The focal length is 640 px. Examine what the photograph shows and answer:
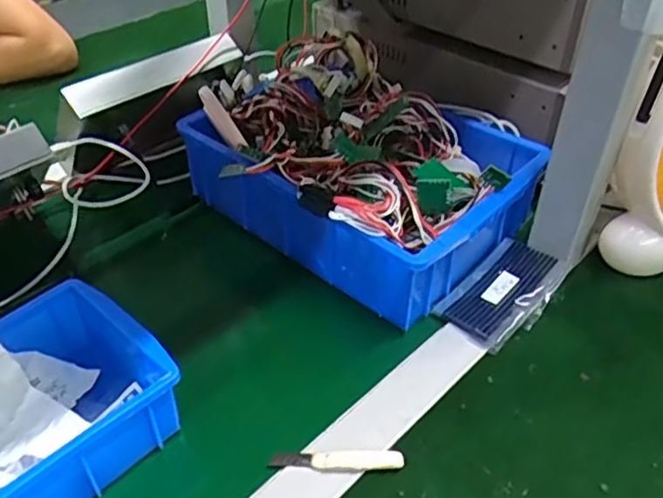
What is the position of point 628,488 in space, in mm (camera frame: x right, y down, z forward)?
(193, 155, 413)

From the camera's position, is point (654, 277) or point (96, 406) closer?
point (96, 406)

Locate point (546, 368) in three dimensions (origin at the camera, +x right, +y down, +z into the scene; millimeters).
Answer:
(163, 90, 483)

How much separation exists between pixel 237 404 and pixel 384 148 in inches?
12.91

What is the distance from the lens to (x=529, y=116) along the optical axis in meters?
0.628

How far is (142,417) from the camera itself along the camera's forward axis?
1.322 ft

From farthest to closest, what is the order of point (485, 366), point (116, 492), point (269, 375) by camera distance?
point (269, 375)
point (485, 366)
point (116, 492)

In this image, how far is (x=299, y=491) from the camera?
0.407 m

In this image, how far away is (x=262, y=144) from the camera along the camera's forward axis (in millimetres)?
577

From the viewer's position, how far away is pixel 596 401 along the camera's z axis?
465 millimetres

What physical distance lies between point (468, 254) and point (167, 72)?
375mm

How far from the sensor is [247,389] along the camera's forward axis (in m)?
0.689

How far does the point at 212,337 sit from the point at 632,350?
41.4 centimetres

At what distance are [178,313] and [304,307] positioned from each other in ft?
0.548

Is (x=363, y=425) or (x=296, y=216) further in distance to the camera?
(x=296, y=216)

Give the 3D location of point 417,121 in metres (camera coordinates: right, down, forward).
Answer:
(0.076, -0.113, 0.565)

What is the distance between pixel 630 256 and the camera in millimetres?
543

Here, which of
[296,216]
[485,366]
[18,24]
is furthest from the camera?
[18,24]

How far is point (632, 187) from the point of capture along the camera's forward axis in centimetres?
52.9

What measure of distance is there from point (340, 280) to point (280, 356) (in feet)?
0.509

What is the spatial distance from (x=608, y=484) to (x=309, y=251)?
0.283 m

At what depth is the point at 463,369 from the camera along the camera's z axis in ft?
1.584

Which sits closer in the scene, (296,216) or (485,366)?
(485,366)
